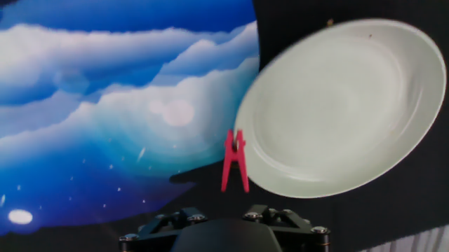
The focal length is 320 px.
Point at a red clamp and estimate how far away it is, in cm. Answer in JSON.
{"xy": [234, 154], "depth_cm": 28.6}
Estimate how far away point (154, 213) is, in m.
0.376
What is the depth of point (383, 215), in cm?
46.1
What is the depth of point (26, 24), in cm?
22.4
